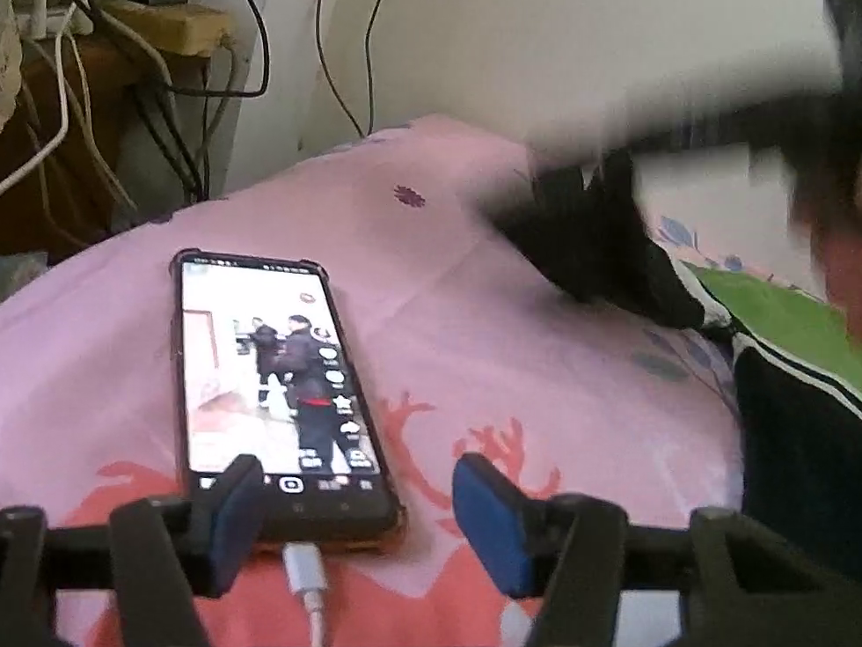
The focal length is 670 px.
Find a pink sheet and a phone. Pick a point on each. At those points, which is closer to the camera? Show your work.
Pink sheet: pixel (51, 408), depth: about 22.9 cm
Phone: pixel (266, 377), depth: about 26.2 cm
Compare the depths: 22.9 < 26.2
Closer: pink sheet
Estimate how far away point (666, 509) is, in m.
0.265
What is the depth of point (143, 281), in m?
0.305
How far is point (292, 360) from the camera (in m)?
0.275
